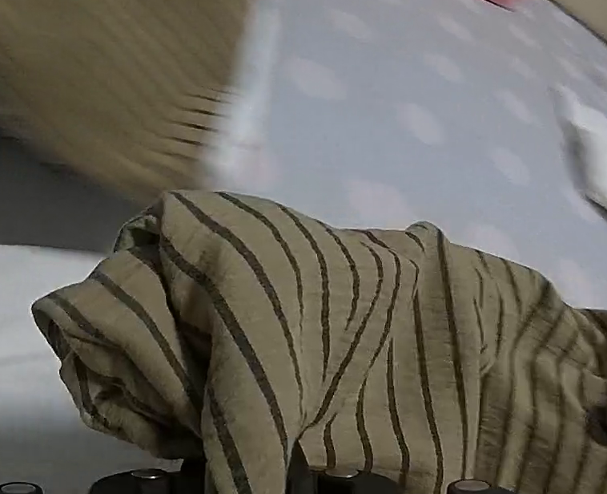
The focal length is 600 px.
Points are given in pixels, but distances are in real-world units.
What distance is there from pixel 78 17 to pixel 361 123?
0.399 meters

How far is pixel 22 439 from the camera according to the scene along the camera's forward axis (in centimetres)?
28.0

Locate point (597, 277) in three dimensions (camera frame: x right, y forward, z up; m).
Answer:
(0.387, 0.712, -0.032)

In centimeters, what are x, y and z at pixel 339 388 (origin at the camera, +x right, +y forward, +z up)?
(0.9, 14.7, -3.5)

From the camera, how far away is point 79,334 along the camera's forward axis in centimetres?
12.2

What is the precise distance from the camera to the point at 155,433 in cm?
12.4

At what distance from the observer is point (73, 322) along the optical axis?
12.2cm

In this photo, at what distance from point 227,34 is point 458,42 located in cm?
66.9

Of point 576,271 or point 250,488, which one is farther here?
point 576,271

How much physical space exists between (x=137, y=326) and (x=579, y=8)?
1.617m

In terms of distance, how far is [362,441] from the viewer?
14.5 centimetres

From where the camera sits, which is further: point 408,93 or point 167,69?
point 408,93

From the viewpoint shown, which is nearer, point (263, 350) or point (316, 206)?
point (263, 350)

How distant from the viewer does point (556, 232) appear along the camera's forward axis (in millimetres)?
716

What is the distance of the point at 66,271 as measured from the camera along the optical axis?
36.3cm

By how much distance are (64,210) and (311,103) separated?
30.1 centimetres

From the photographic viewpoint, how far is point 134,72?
11.57 inches
